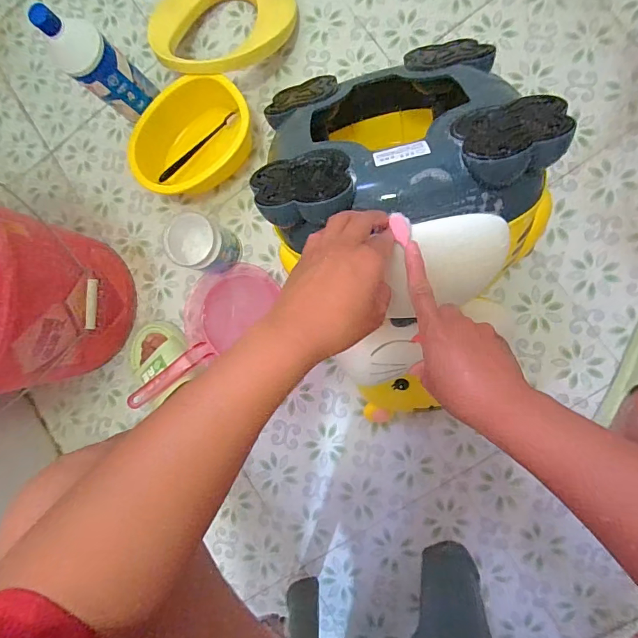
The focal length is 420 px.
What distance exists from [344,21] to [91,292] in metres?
0.62

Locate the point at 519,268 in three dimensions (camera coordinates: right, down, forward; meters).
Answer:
(0.313, -0.079, 0.654)

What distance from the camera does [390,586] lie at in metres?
0.69

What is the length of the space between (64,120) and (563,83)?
34.80 inches

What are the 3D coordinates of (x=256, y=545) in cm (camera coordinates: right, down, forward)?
(-10.8, 39.0, 72.8)

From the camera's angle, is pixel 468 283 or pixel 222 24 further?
pixel 222 24

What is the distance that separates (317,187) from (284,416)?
1.449ft

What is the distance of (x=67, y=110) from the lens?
2.619ft

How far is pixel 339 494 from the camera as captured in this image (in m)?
0.71

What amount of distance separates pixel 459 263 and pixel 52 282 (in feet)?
1.68

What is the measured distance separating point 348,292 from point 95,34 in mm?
547

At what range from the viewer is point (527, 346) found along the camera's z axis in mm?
649

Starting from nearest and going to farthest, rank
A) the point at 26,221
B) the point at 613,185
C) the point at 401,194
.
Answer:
the point at 401,194 < the point at 26,221 < the point at 613,185

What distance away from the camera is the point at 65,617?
0.20 metres

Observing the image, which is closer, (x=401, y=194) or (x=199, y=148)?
(x=401, y=194)

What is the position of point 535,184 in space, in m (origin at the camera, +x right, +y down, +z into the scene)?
(0.194, -0.121, 0.376)

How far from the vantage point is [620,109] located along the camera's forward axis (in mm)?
641

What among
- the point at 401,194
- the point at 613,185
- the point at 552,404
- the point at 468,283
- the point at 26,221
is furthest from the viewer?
the point at 613,185

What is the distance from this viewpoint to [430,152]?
376 mm

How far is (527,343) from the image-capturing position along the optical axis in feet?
2.13

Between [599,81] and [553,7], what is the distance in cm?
14.6

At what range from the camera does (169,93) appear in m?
0.68

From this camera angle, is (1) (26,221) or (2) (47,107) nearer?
(1) (26,221)
